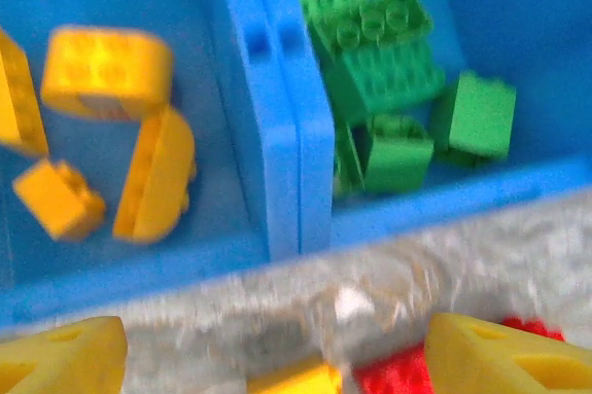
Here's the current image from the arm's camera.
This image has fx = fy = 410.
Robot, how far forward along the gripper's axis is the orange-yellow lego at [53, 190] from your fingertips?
approx. 0.096 m
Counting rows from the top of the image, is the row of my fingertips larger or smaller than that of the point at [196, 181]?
larger
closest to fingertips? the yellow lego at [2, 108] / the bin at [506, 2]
the yellow lego
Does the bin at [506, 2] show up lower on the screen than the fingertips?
no
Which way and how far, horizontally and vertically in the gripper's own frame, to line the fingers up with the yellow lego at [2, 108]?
left 0.128 m / up 0.023 m
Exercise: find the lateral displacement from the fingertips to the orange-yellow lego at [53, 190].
left 0.101 m
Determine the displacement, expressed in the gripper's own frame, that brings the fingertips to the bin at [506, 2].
right 0.120 m / up 0.068 m / forward 0.160 m
